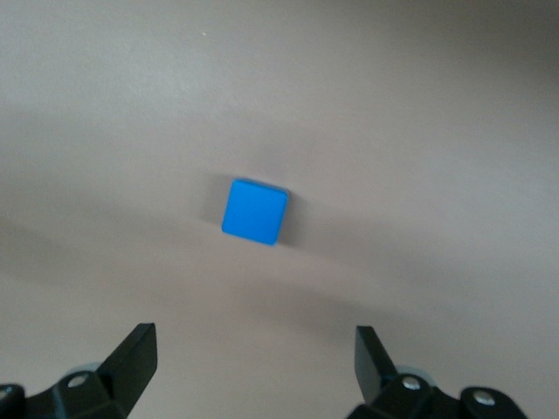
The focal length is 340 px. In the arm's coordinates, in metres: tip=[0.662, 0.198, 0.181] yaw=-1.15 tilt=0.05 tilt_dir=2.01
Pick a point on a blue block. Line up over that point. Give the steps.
Blue block: at (255, 209)
Where the gripper would land: (277, 247)
Offset right in the image ~ -0.016 m
Offset up in the image ~ 0.045 m
Image right, in the arm's axes = (cos(yaw), sin(yaw)) = (cos(-1.15), sin(-1.15)) = (0.408, -0.913)
Image up, in the arm's axes = (-sin(yaw), cos(yaw)) = (0.913, 0.408)
Move = offset right * image right + offset up * image up = -0.016 * (0.408, -0.913) + 0.045 * (0.913, 0.408) = (0.035, 0.033) m
Target = tip + move = (0.662, 0.198) + (0.035, 0.033) = (0.697, 0.231) m
Distance to move = sqrt(0.035**2 + 0.033**2) = 0.048 m
Already lined up (within 0.02 m)? 0.048 >= 0.02, so no
